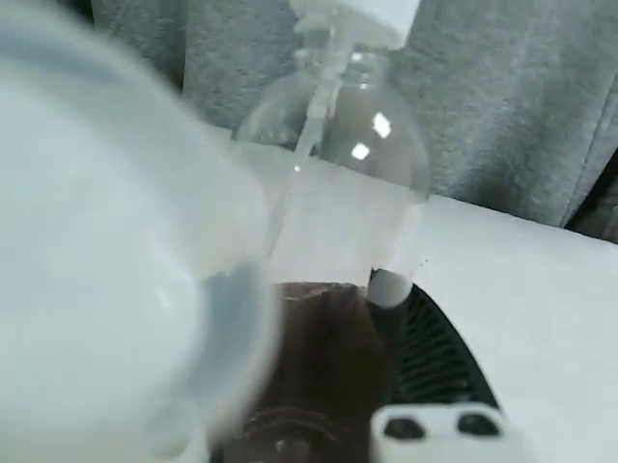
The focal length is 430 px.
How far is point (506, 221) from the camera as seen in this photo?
0.291 m

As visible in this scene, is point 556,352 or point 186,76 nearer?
point 556,352

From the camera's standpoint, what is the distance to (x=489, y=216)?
289 millimetres

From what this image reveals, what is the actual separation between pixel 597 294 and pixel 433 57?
0.165m

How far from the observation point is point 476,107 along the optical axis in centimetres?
24.2

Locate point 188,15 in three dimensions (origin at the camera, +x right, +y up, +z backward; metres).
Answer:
(-0.078, 0.132, -0.266)

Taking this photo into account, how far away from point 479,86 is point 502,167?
5.1cm

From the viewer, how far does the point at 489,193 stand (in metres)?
0.272

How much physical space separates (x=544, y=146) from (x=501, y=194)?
1.55 inches

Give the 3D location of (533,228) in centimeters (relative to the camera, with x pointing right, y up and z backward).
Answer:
(14.5, 0.3, -29.2)

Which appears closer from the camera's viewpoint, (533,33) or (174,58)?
(533,33)

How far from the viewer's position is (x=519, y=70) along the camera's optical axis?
22.4cm

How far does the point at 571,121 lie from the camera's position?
229mm

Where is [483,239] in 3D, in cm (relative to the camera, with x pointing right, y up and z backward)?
(10.5, -0.5, -27.5)

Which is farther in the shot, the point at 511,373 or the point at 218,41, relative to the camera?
the point at 218,41

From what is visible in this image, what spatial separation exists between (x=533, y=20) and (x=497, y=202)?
0.106 metres

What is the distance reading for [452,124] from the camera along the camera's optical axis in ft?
0.828

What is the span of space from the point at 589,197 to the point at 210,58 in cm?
24.7

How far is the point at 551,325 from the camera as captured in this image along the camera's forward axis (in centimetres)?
22.6

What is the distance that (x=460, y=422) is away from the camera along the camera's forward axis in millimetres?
58
